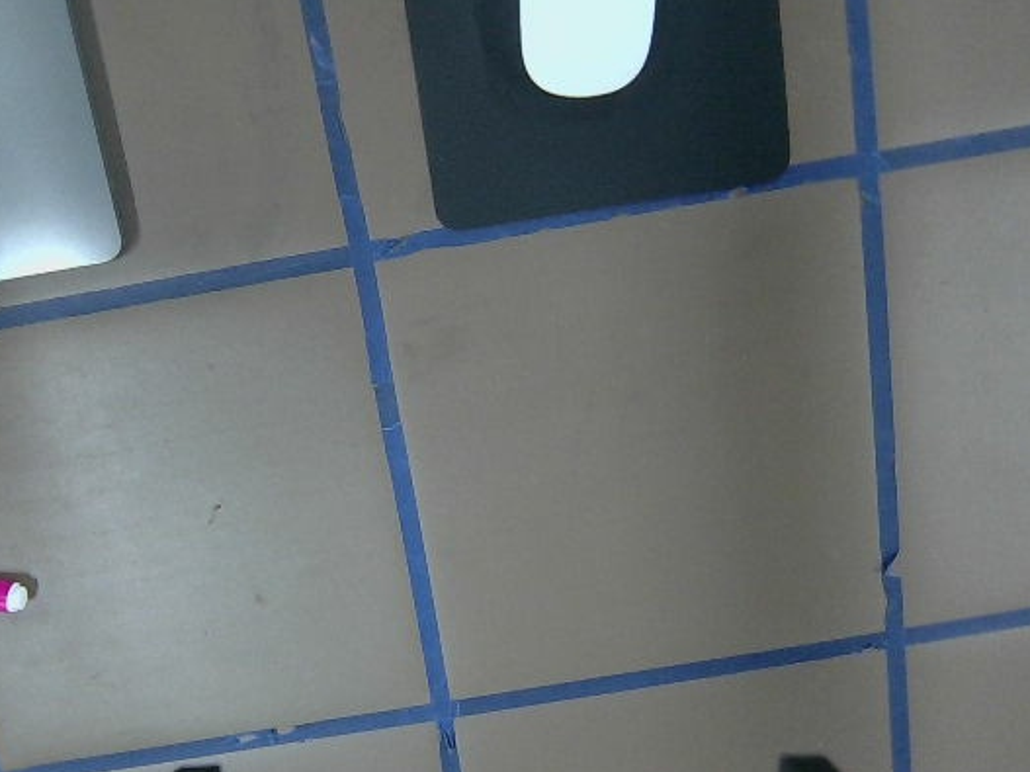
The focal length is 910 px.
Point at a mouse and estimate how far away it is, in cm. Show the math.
Location: (591, 40)
Endpoints: (520, 41), (651, 41)
Size in pixels = 651 - 520 = 131 px
True size ≈ 5.7 cm
Distance from the camera = focal length × true size / size in pixels = 910 × 5.7 / 131 = 39.6 cm
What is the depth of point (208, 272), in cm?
43.1
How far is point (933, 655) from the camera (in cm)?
47.4
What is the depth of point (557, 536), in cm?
46.0
